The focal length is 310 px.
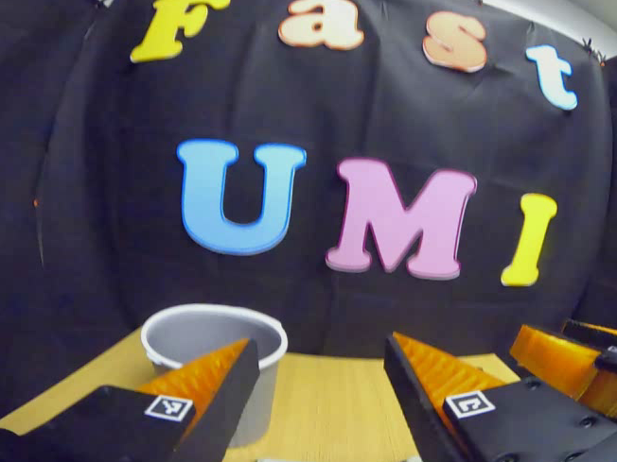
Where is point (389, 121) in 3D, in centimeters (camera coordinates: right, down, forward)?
(13.7, -21.0, 46.9)

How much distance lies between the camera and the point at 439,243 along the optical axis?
49.8cm

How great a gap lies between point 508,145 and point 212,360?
0.592m

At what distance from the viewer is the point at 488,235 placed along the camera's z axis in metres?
0.494

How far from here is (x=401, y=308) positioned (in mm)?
529

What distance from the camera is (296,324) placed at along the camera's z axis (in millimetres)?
557

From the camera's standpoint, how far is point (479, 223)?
0.493m

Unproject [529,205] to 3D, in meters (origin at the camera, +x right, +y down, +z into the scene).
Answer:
(0.427, -0.050, 0.471)

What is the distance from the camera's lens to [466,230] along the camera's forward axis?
0.494 m

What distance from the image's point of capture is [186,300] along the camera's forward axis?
559mm

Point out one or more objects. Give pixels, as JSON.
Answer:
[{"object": "wooden desktop", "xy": [326, 407]}, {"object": "grey ribbed garbage bin", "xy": [213, 337]}]

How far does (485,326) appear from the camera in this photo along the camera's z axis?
51.9cm

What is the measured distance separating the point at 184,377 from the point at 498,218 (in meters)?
0.568
